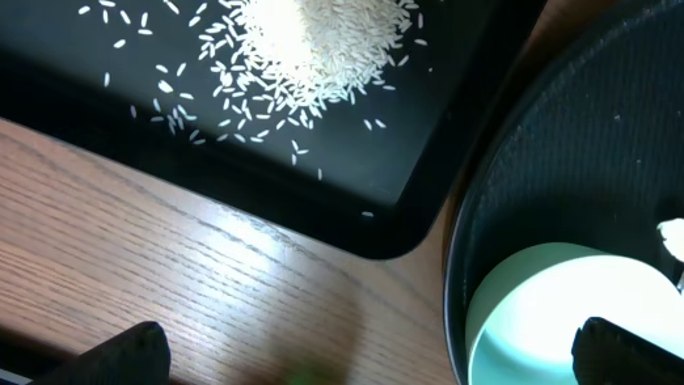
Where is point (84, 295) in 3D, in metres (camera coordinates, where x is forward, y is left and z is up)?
(0.256, 0.149, -0.060)

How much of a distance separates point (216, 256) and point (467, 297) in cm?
14.9

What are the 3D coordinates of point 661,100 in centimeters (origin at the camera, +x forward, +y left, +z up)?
(22.1, -17.7, 5.1)

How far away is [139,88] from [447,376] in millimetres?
249

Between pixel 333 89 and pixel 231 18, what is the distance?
0.06m

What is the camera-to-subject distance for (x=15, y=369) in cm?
25.2

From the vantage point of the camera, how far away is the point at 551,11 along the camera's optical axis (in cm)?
21.2

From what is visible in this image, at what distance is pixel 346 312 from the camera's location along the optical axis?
0.26 m

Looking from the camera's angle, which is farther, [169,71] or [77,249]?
[77,249]

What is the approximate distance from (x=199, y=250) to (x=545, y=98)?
209mm

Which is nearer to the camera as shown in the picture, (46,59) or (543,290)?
(46,59)

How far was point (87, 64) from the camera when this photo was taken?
217 millimetres

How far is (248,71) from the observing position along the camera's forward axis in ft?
0.71

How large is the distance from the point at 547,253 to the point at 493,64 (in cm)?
10.6

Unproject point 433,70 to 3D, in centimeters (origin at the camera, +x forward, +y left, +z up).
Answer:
(21.8, -4.7, 6.4)

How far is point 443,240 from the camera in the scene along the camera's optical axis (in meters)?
0.25

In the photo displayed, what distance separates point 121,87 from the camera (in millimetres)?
220

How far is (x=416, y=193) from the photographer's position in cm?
22.9

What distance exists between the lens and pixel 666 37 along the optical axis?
0.21 meters

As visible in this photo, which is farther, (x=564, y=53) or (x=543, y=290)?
(x=543, y=290)

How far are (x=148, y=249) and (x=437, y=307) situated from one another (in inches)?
6.80
